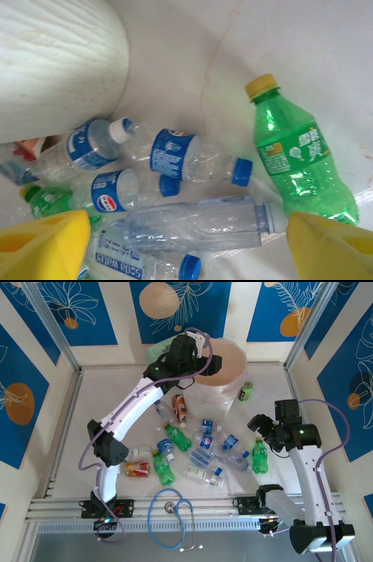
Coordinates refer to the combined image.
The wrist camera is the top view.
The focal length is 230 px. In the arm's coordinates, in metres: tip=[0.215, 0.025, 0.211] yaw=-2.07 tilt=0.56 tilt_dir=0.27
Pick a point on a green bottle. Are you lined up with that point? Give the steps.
Green bottle: pixel (297, 164)
Going straight down, the gripper lands at: (250, 161)
Error right in the image ≈ 0.045 m
Error up in the image ≈ 0.005 m
Image right, in the arm's axes = (cos(yaw), sin(yaw)) = (cos(-2.07), sin(-2.07)) = (-0.479, -0.878)
Image up, in the arm's axes = (-sin(yaw), cos(yaw)) = (0.878, -0.479)
Move = error right × image right + error up × image up = 0.045 × (-0.479, -0.878) + 0.005 × (0.878, -0.479) = (-0.017, -0.042) m
Goal = tip + move = (0.215, 0.025) + (-0.017, -0.042) = (0.198, -0.017) m
Length of the move = √((-0.017)² + (-0.042)²) = 0.045 m
Lined up (within 0.02 m)? 0.045 ≥ 0.02, so no
